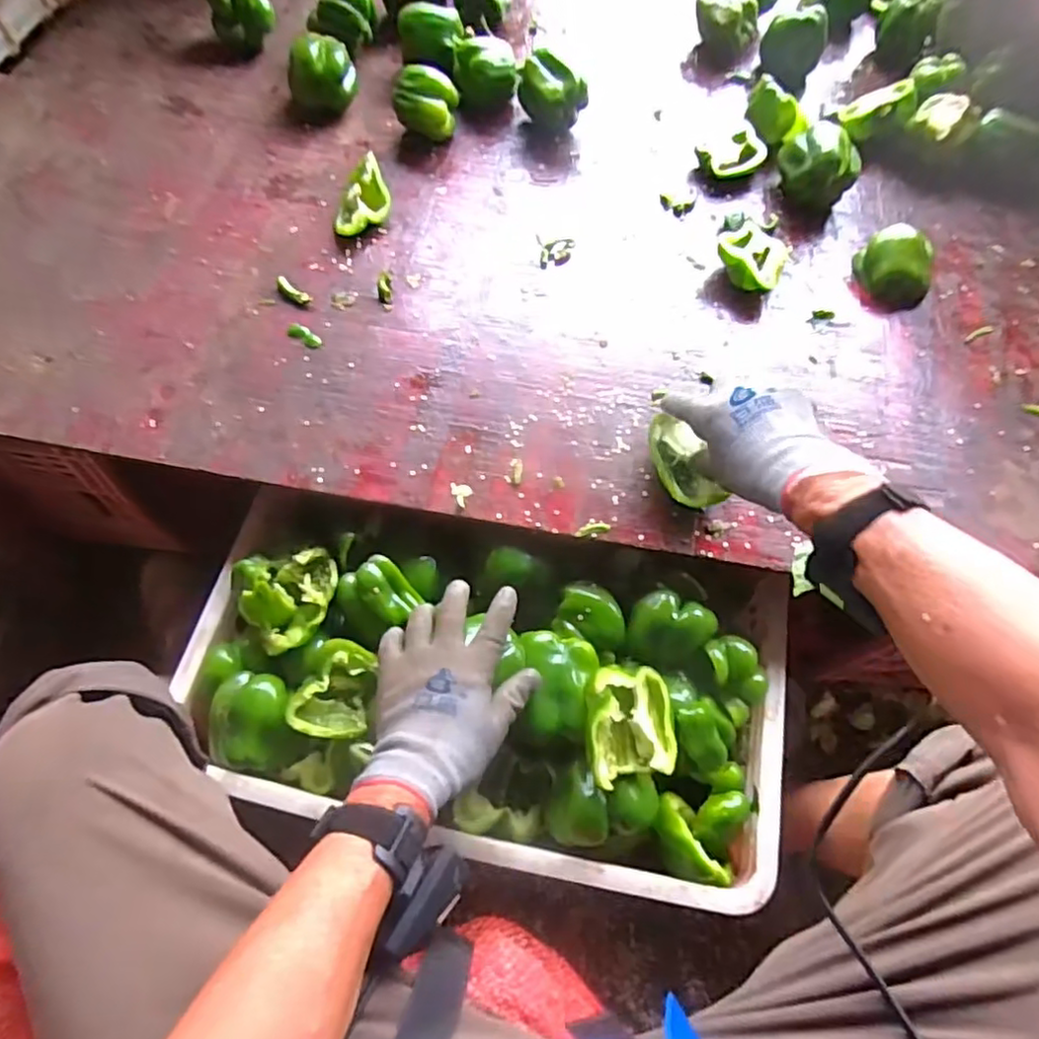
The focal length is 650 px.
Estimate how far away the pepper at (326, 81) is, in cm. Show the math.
Endpoints: (319, 33), (319, 119)
Physical size ≈ 10.1 cm
Size in the image = 119 − 33 = 86 px
Depth = focal length × physical size ÷ size in the image = 650 × 10.1 ÷ 86 = 76.3 cm
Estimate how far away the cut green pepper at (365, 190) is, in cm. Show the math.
Endpoints: (371, 151), (342, 238)
Physical size ≈ 9.8 cm
Size in the image = √((371 − 342)² + (238 − 151)²) = 92 px
Depth = focal length × physical size ÷ size in the image = 650 × 9.8 ÷ 92 = 69.2 cm
